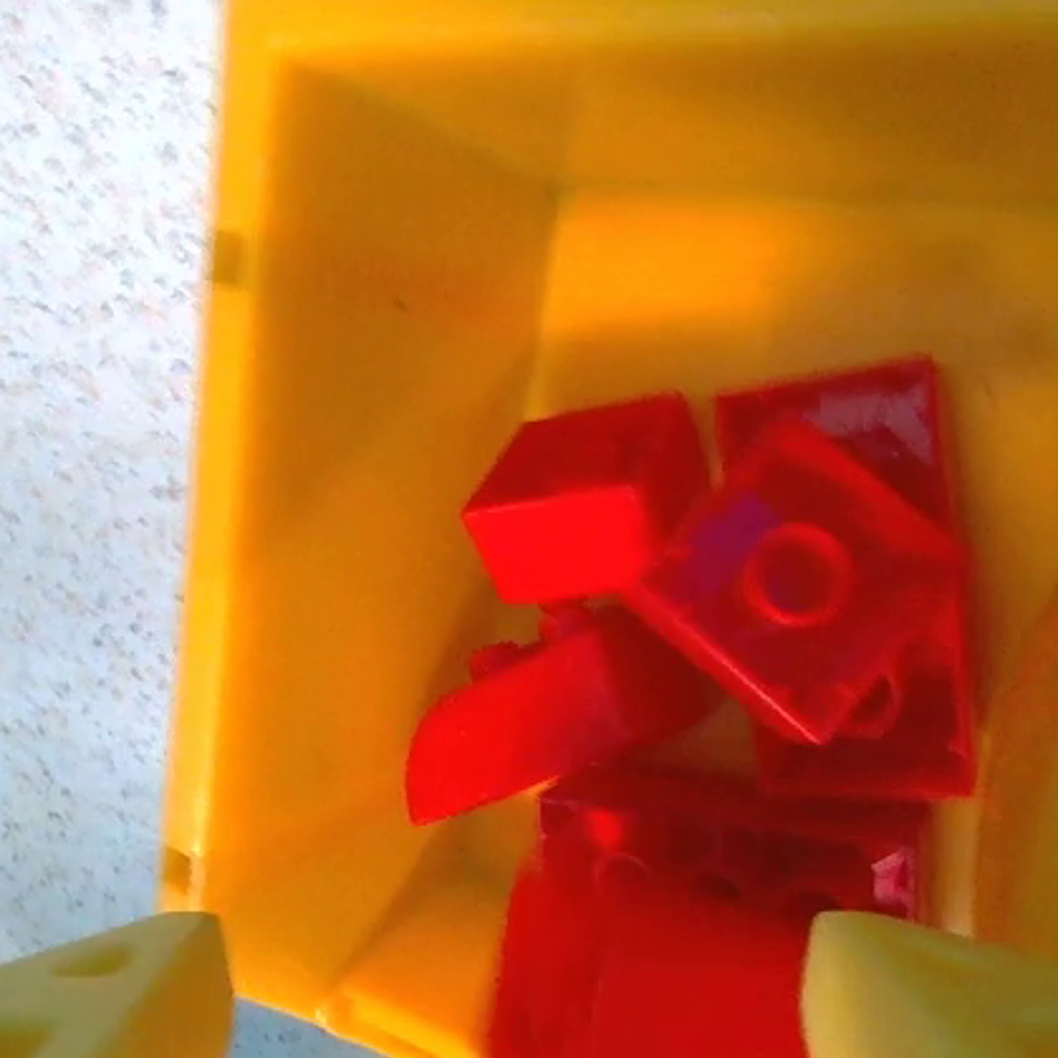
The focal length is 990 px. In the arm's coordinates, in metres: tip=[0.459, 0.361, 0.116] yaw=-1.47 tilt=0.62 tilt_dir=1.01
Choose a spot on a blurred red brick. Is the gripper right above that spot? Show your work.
Blurred red brick: pixel (688, 1001)
Where the gripper would land: (747, 770)
Gap right in the image ≈ 0.004 m
Gap up in the image ≈ -0.021 m
Image right, in the arm's axes = (cos(yaw), sin(yaw)) = (cos(-1.47), sin(-1.47)) = (0.101, -0.995)
Image up, in the arm's axes = (-sin(yaw), cos(yaw)) = (0.995, 0.101)
Move = gap right × image right + gap up × image up = 0.004 × (0.101, -0.995) + (-0.021) × (0.995, 0.101) = (-0.020, -0.006) m
New position = tip + move = (0.459, 0.361) + (-0.020, -0.006) = (0.439, 0.355) m
Distance to move = √((-0.020)² + (-0.006)²) = 0.021 m
Lined up (within 0.02 m)? 0.021 ≥ 0.02, so no
